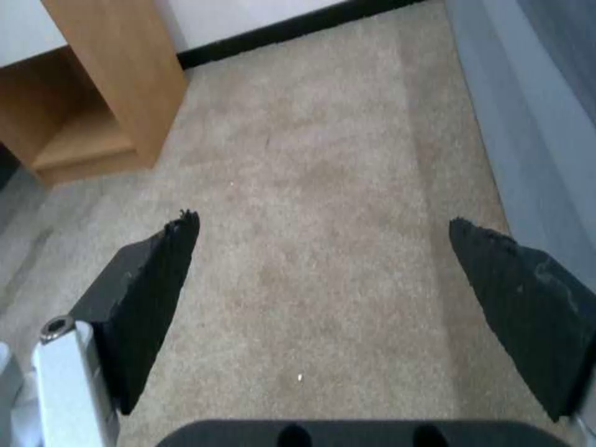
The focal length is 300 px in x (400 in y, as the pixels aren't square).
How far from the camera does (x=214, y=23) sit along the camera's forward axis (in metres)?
0.998

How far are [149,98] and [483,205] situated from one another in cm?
85.5

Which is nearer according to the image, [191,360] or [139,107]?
[191,360]

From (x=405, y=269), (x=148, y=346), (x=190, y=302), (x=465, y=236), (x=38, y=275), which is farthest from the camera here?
(x=38, y=275)

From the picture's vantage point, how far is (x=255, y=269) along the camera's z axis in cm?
58.7

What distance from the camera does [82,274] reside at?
0.713 meters

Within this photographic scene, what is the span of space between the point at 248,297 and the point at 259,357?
93 mm

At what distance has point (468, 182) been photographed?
21.91 inches

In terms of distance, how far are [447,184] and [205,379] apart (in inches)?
19.90

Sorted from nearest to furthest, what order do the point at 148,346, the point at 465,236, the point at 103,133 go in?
the point at 148,346 < the point at 465,236 < the point at 103,133

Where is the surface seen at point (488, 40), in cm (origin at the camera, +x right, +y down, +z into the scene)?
(32.4, -24.0, 51.0)

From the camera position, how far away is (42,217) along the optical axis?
34.53 inches

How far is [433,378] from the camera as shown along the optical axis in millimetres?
419

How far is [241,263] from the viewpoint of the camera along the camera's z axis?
0.603 m

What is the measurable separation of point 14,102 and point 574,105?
4.081 ft

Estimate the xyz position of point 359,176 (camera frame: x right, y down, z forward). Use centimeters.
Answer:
(12.7, -8.1, 63.4)

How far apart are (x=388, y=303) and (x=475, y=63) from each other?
1.349 feet

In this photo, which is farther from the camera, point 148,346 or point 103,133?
point 103,133

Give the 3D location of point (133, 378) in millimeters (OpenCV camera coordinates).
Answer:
(-43, 30, 79)

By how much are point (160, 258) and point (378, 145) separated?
624 millimetres

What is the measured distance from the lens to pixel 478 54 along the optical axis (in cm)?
57.2

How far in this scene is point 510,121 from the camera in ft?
1.478

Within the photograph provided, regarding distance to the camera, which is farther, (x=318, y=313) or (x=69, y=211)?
(x=69, y=211)
